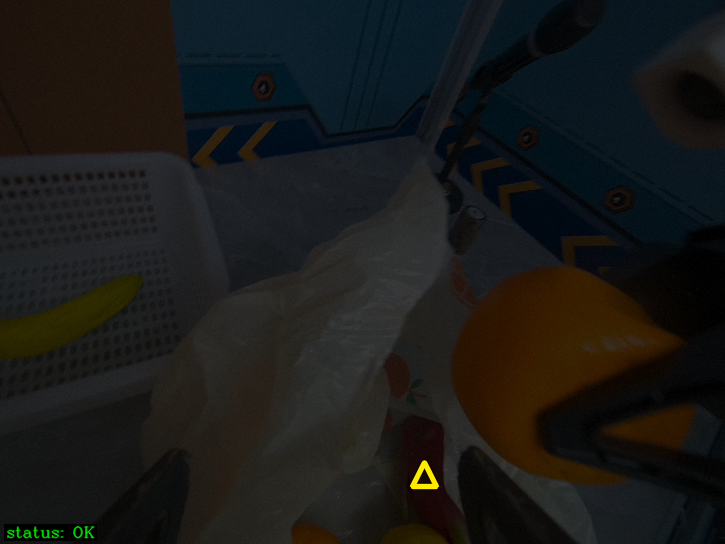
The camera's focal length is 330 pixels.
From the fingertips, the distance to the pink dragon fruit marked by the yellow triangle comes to 9.0 inches.
